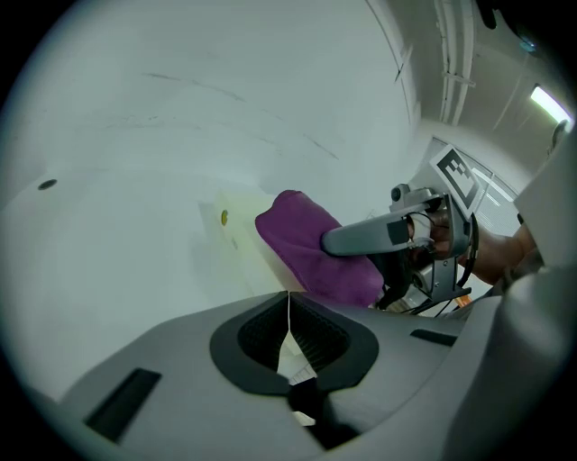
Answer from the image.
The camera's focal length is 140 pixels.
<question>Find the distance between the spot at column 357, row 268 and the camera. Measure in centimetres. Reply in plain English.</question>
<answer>Measured from the camera, the spot at column 357, row 268 is 12.4cm away.</answer>
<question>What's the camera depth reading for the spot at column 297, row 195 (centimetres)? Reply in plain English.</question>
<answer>Measured from the camera, the spot at column 297, row 195 is 14.9cm away.</answer>
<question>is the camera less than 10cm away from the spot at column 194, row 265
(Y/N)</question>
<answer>N.</answer>
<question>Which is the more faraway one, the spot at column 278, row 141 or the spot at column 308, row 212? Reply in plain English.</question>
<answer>Looking at the spot at column 278, row 141 and the spot at column 308, row 212, the one further back is the spot at column 278, row 141.</answer>
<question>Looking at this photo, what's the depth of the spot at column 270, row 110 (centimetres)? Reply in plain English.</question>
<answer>From the look of it, the spot at column 270, row 110 is 44.4cm from the camera.</answer>
